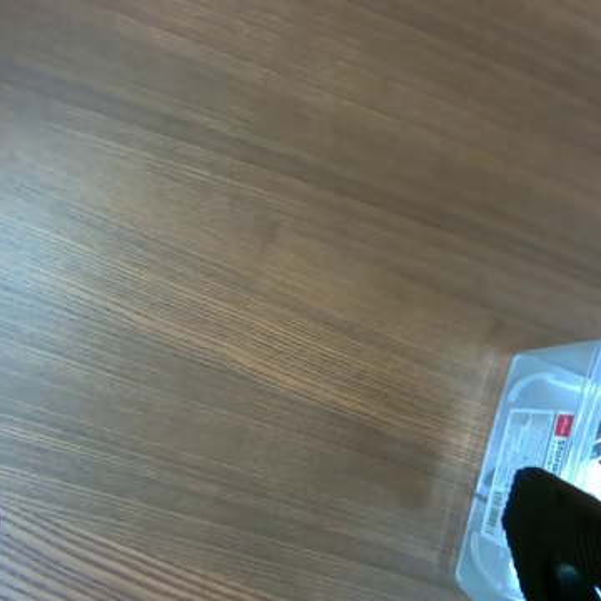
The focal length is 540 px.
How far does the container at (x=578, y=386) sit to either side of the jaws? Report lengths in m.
right by 0.172
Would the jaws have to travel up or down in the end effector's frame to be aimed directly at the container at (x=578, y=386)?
down
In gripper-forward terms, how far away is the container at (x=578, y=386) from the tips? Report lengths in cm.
16.6
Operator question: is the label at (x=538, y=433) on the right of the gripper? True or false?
true
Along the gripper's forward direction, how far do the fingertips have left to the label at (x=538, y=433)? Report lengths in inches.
6.8
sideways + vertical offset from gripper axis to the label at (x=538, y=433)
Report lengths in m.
right by 0.161 and down by 0.129
